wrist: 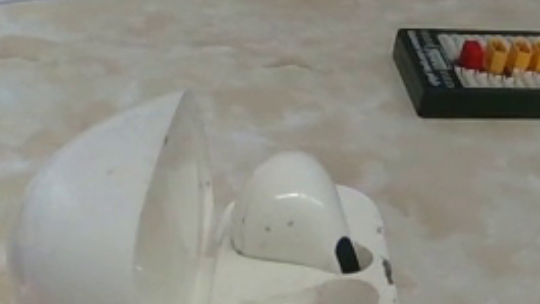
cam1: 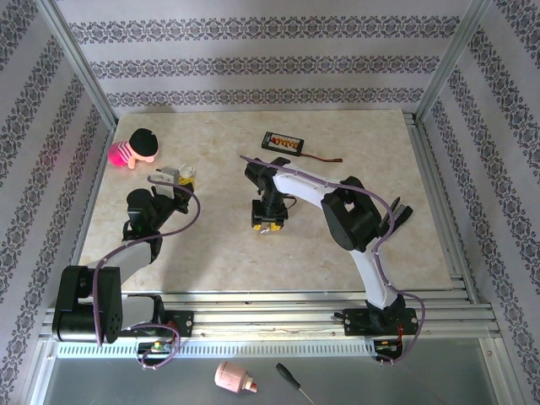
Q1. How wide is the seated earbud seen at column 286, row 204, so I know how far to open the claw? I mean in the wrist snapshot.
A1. 0.012 m

